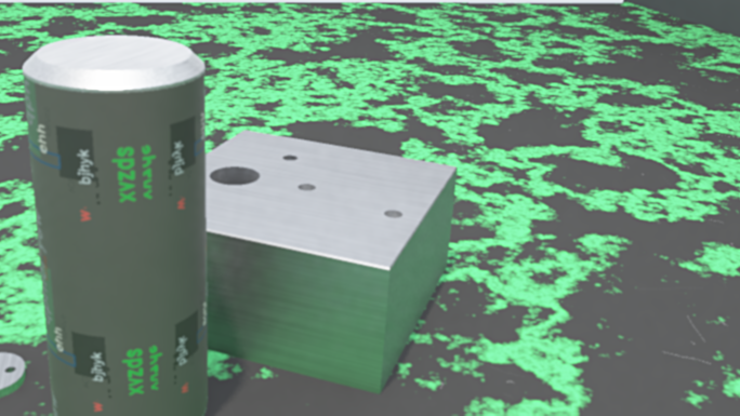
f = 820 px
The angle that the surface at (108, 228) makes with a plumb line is 0 deg.
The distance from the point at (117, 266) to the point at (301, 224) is 9.5 cm.
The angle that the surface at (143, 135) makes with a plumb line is 0 deg.
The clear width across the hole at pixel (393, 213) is 0.8 cm.
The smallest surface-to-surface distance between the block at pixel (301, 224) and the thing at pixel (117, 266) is 2.0 cm.
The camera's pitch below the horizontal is 24 deg.
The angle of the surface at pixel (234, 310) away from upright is 0 deg.
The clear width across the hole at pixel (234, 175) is 2.3 cm.
